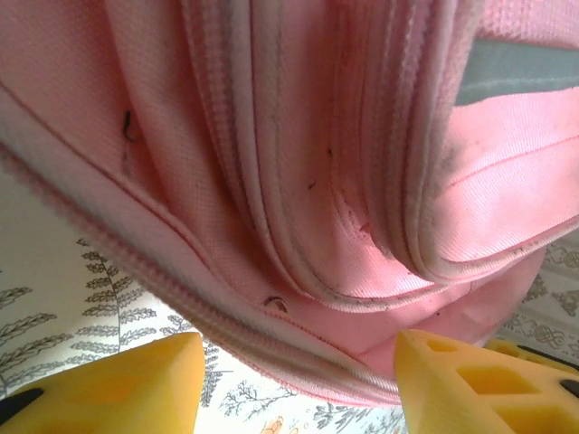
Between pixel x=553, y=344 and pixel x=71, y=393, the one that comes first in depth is pixel x=71, y=393.
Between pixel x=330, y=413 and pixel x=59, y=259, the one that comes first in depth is pixel x=59, y=259.
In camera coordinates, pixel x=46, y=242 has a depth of 3.2 in.
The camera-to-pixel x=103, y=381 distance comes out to 2.8 in.
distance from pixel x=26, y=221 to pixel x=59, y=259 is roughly 0.5 in
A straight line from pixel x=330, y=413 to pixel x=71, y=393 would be 8.0 in long.
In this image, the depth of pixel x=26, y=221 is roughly 3.0 in.
